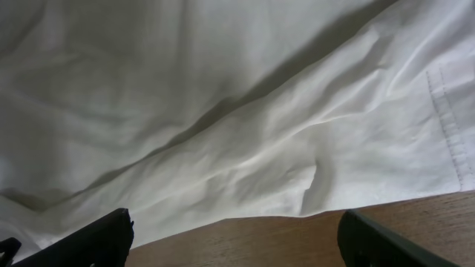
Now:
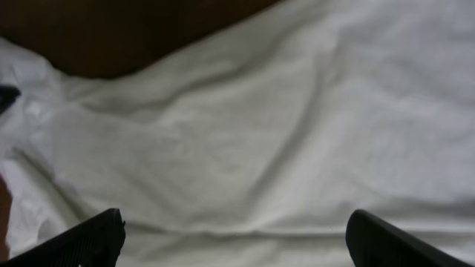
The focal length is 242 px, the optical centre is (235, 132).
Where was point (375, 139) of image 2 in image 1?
[216, 22]
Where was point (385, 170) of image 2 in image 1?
[240, 50]
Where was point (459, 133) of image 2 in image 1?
out of view
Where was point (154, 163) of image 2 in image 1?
[63, 158]
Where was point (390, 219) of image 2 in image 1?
[268, 99]
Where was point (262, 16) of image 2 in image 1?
out of view
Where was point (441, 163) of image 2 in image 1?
[280, 14]
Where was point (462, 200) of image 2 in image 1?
[313, 43]
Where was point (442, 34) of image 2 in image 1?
out of view
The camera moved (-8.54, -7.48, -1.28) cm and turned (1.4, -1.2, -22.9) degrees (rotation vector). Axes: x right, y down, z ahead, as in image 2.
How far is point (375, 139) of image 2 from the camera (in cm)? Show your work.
Match in image 1: (216, 22)
Lens distortion: small
With the camera's turn undone = (216, 22) rotated by (-1.4, 1.2, 22.9) degrees = (264, 31)
Shift in x = 264 − 375 = -111 px
Pixels from centre = 264 − 235 = 29 px
Depth = (focal length × move right − pixels from centre × move ahead) ÷ shift = (242 × (-8.54) − 29 × (-1.28)) ÷ (-111) = (-2066.68 − (-37.12)) ÷ (-111) = -2029.56 ÷ (-111) = 18.3 cm
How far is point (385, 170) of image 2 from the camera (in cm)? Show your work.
Match in image 1: (240, 50)
Lens distortion: small
With the camera's turn undone = (240, 50) rotated by (-1.4, 1.2, 22.9) degrees = (275, 66)
Shift in x = 275 − 385 = -110 px
Pixels from centre = 275 − 235 = 40 px
Depth = (focal length × move right − pixels from centre × move ahead) ÷ shift = (242 × (-8.54) − 40 × (-1.28)) ÷ (-110) = (-2066.68 − (-51.2)) ÷ (-110) = -2015.48 ÷ (-110) = 18.3 cm
